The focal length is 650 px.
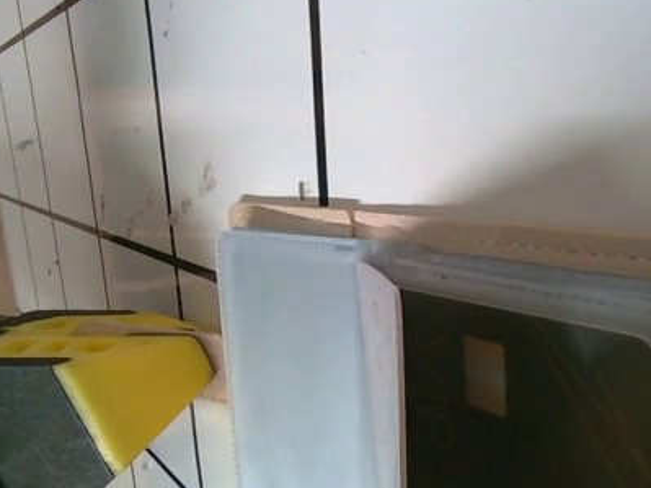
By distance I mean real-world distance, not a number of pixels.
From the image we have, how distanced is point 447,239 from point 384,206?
0.020 metres

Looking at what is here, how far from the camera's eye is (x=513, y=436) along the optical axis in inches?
3.74

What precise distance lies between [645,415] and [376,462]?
0.208 ft

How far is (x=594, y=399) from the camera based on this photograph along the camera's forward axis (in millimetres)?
82

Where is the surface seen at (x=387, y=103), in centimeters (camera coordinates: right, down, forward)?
(1.2, -2.6, 12.4)

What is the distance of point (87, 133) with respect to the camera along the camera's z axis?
0.307 m

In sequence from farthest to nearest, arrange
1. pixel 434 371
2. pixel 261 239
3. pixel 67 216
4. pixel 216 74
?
pixel 67 216 > pixel 216 74 > pixel 261 239 > pixel 434 371

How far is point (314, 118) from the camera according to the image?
0.481ft

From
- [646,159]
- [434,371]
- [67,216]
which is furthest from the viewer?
[67,216]

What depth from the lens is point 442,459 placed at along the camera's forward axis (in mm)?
105

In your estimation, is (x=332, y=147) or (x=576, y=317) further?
(x=332, y=147)

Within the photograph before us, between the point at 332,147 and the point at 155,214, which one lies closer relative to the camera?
the point at 332,147

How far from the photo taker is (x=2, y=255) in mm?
630

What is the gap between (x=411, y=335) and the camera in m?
0.109

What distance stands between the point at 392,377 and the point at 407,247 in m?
0.034

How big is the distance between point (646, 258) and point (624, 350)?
1.2 cm

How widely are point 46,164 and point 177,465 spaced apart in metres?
0.207

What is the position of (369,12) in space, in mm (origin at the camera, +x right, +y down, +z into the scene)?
(9, -44, 125)

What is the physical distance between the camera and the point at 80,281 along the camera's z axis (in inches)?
14.48

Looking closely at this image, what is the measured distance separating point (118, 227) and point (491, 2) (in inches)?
8.81

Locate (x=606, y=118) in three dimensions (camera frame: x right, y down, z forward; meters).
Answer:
(0.038, -0.017, 0.085)

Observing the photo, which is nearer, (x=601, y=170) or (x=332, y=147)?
(x=601, y=170)

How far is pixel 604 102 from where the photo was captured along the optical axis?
0.085 meters
